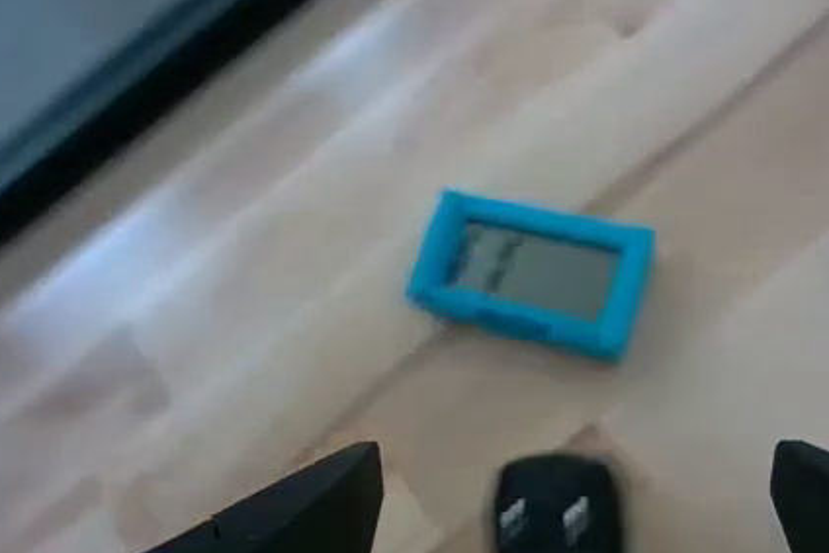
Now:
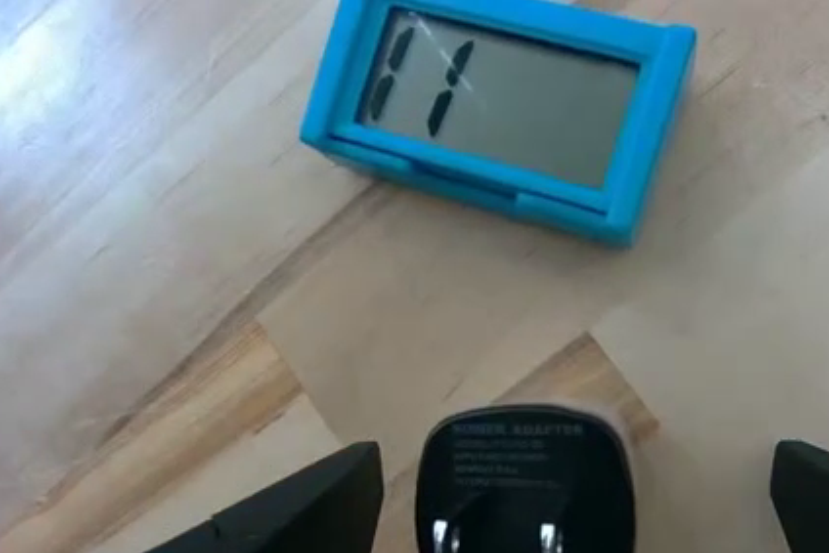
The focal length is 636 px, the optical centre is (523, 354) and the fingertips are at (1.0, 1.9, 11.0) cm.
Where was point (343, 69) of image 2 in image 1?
[435, 254]
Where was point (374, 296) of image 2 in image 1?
[446, 400]
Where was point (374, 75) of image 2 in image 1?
[454, 258]
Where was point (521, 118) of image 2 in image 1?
[547, 283]
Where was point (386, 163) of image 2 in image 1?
[460, 310]
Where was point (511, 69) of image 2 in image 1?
[541, 254]
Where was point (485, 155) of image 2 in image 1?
[525, 305]
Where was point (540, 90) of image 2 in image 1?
[559, 266]
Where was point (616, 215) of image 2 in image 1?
[609, 341]
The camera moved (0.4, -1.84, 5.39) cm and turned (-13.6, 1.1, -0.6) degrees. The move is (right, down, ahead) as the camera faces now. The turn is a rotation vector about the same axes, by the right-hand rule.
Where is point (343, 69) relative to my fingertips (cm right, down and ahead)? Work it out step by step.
Match in image 1: (435, 254)
Lens distortion: small
Without the rotation = (435, 254) rotated by (13.6, -1.1, 0.6) degrees = (418, 88)
Parallax in x = 418 − 343 = 75 px
Pixels from centre = 418 − 523 = -105 px
Depth = (focal length × move right − pixels from centre × move ahead) ÷ parallax = (636 × 0.4 − (-105) × 5.39) ÷ 75 = (254.4 − (-565.95)) ÷ 75 = 820.35 ÷ 75 = 10.9 cm
Right of the camera = (x − centre x) × depth ÷ focal length = (343 − 523) × 10.9 ÷ 636 = -3.1 cm
Down from the camera = (y − centre y) × depth ÷ focal length = (69 − 354) × 10.9 ÷ 636 = -4.9 cm
Offset = (right, down, depth) − fingertips = (-3.1, -4.9, 10.9) − (1.0, 1.9, 11.0) = (-4.1, -6.8, -0.1) cm
Is that point where the fingertips would close? no
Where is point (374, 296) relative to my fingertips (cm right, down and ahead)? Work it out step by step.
Match in image 1: (446, 400)
Lens distortion: small
Without the rotation = (446, 400) rotated by (13.6, -1.1, 0.6) degrees = (433, 247)
Parallax in x = 433 − 374 = 59 px
Pixels from centre = 433 − 523 = -90 px
Depth = (focal length × move right − pixels from centre × move ahead) ÷ parallax = (636 × 0.4 − (-90) × 5.39) ÷ 59 = (254.4 − (-485.1)) ÷ 59 = 739.5 ÷ 59 = 12.5 cm
Right of the camera = (x − centre x) × depth ÷ focal length = (374 − 523) × 12.5 ÷ 636 = -2.9 cm
Down from the camera = (y − centre y) × depth ÷ focal length = (296 − 354) × 12.5 ÷ 636 = -1.1 cm
Offset = (right, down, depth) − fingertips = (-2.9, -1.1, 12.5) − (1.0, 1.9, 11.0) = (-3.9, -3.0, 1.5) cm
Is that point where the fingertips would close? no
